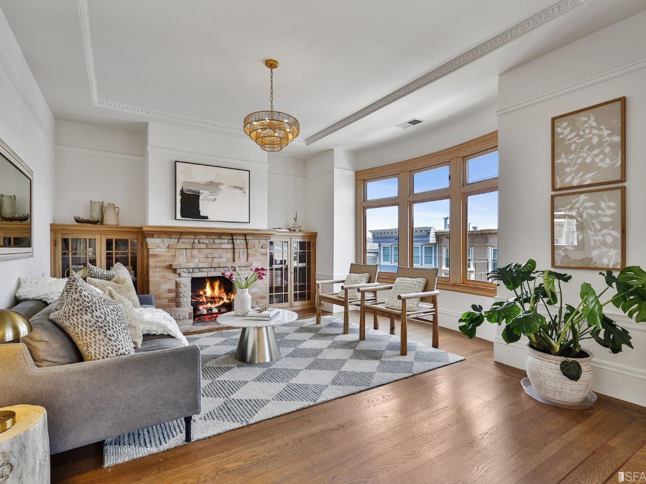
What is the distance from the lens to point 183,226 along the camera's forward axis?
471 cm

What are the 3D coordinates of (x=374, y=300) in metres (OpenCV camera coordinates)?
(0.68, 0.78, 4.66)

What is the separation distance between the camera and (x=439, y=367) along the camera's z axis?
320 cm

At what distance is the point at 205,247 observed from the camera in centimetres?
495

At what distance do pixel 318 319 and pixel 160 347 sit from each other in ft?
9.01

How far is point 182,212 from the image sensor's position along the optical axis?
4833 millimetres

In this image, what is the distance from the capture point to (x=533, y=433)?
6.94 feet

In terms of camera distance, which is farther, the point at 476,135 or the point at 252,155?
the point at 252,155

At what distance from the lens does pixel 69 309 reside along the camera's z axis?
68.0 inches

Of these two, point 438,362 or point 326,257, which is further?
point 326,257

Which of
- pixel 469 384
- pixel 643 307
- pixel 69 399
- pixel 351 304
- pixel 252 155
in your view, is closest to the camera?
pixel 69 399

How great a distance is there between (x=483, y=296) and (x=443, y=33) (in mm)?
2932

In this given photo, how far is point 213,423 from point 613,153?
341cm

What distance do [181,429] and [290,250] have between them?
4.03 metres

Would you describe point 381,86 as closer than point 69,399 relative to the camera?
No

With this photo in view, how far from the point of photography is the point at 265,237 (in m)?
5.47

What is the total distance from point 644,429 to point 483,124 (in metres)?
3.31

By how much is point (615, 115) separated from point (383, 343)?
113 inches

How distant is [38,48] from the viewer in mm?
2877

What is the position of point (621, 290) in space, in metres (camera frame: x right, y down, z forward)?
(1.93, 0.32, 2.27)

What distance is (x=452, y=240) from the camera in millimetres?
4727

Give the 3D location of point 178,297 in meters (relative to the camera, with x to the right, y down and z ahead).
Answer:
(-1.97, 0.76, 4.70)

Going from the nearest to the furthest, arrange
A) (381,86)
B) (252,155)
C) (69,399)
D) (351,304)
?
(69,399), (381,86), (351,304), (252,155)
